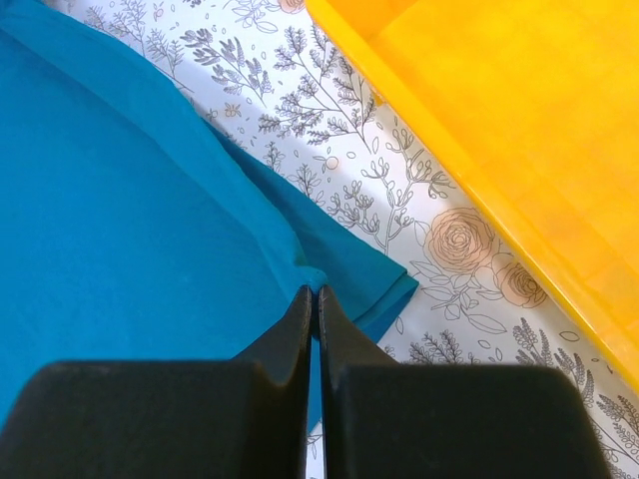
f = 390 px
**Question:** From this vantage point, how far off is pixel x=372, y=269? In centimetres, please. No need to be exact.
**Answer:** 24

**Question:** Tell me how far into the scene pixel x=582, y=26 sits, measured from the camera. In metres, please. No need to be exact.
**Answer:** 0.22

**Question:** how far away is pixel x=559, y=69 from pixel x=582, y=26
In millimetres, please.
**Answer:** 27

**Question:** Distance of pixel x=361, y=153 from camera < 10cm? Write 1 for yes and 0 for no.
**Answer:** 0

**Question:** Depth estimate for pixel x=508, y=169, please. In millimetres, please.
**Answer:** 224

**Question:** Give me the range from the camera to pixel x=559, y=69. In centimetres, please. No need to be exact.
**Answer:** 22

